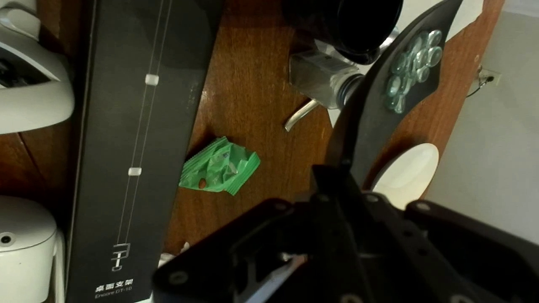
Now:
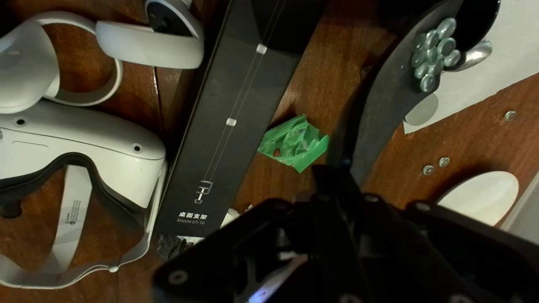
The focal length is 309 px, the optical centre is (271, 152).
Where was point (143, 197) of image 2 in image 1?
[37, 290]
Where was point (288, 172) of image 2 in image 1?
[220, 198]
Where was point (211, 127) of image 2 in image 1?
[110, 180]
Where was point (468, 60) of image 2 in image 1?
[379, 48]
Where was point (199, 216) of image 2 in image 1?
[123, 283]
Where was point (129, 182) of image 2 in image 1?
[7, 284]
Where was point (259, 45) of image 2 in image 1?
[148, 76]
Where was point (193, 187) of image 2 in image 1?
[106, 255]
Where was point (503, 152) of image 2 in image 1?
[421, 125]
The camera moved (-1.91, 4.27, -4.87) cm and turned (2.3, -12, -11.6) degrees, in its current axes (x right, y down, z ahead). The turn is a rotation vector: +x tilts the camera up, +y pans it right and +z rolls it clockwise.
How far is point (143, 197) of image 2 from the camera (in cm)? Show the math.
Match in image 1: (37, 290)
Lens distortion: small
Without the rotation = (37, 290) rotated by (-2.3, 12, 11.6) degrees = (103, 248)
Disparity in y = 248 - 197 = 51 px
Pixels from centre = 248 - 152 = 96 px
Depth = (focal length · move down - pixels from centre · move ahead) / disparity = (309 · 4.27 - 96 · (-4.87)) / 51 = (1319.43 - (-467.52)) / 51 = 1786.95 / 51 = 35.0 cm
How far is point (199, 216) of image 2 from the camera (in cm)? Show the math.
Match in image 1: (123, 283)
Lens distortion: small
Without the rotation = (123, 283) rotated by (-2.3, 12, 11.6) degrees = (172, 262)
Disparity in y = 262 - 216 = 46 px
Pixels from centre = 262 - 152 = 110 px
Depth = (focal length · move down - pixels from centre · move ahead) / disparity = (309 · 4.27 - 110 · (-4.87)) / 46 = (1319.43 - (-535.7)) / 46 = 1855.13 / 46 = 40.3 cm
